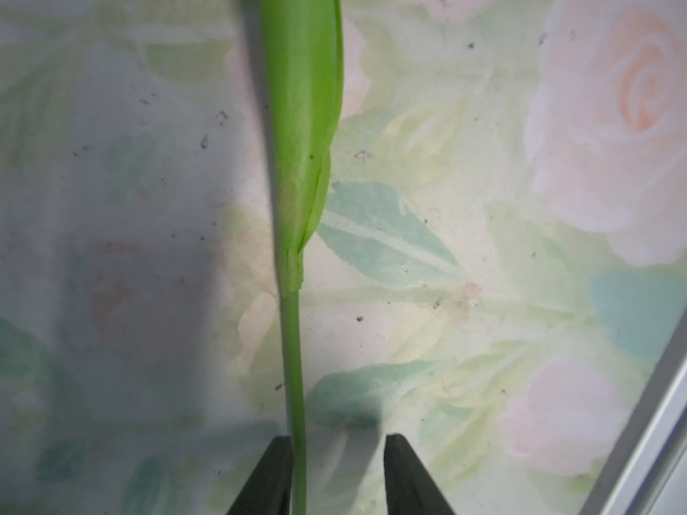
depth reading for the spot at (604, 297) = 10.1 cm.
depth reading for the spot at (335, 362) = 9.7 cm.
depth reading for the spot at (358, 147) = 8.8 cm.
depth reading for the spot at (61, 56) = 7.9 cm.
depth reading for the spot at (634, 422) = 11.1 cm.
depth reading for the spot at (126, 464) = 9.7 cm.
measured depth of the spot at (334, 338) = 9.6 cm.
